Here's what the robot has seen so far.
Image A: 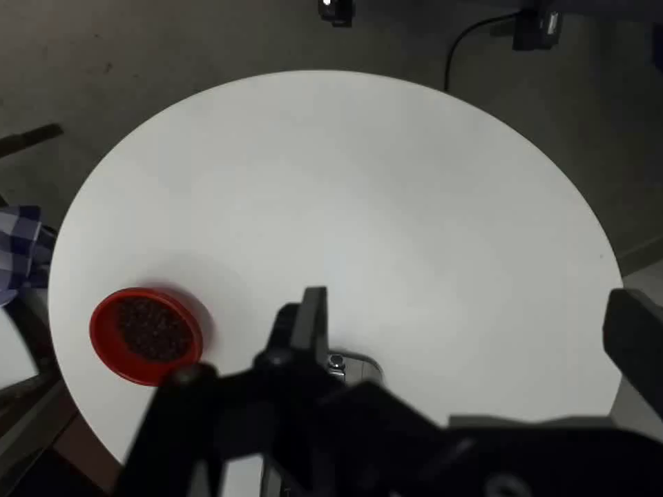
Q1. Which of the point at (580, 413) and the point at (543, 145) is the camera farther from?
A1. The point at (543, 145)

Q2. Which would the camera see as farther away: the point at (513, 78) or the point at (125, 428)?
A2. The point at (513, 78)

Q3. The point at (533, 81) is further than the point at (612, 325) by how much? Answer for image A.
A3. 1083 millimetres

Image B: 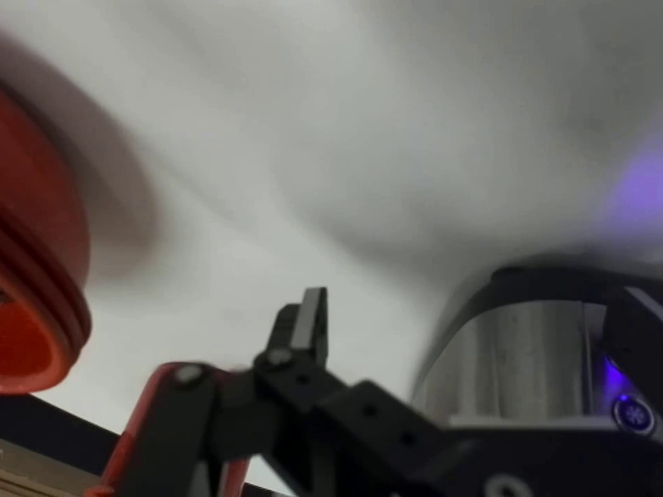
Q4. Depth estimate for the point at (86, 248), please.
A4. 191 millimetres

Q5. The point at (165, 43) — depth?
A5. 145 millimetres

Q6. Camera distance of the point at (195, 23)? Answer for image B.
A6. 138 millimetres

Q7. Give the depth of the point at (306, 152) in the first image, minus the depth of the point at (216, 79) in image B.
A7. 527 millimetres

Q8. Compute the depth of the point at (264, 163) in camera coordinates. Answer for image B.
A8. 169 millimetres

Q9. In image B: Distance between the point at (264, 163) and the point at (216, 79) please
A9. 31 millimetres

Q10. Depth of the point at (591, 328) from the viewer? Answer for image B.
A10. 156 millimetres

